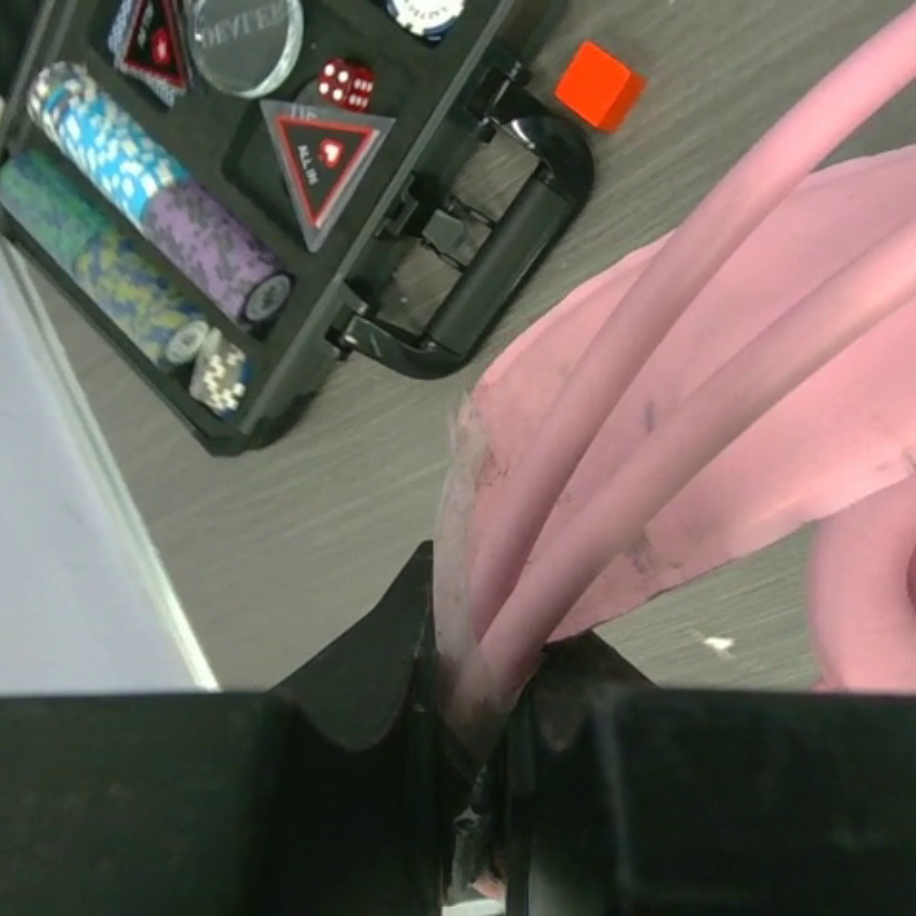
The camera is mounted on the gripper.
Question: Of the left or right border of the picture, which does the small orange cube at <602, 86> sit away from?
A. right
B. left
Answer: B. left

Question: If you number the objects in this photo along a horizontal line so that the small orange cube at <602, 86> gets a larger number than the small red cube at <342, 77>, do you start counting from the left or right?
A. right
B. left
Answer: B. left

